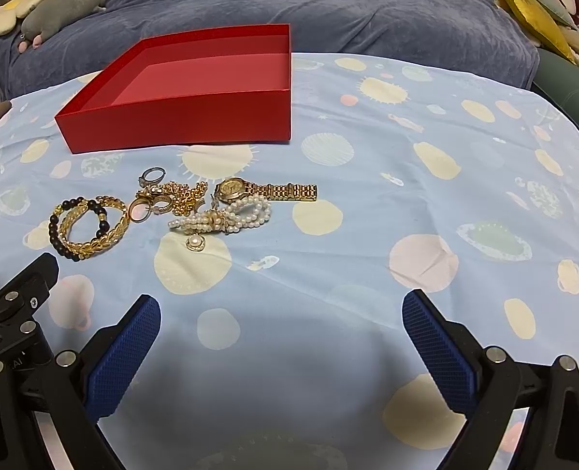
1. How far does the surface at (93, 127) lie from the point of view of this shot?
22.7 centimeters.
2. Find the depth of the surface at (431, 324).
9.0 centimeters.
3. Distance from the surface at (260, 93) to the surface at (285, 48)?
23.8 centimeters.
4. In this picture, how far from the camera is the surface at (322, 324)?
15.9 centimeters.
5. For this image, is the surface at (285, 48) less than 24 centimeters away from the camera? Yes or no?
No.
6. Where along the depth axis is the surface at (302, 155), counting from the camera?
24.7 centimeters.
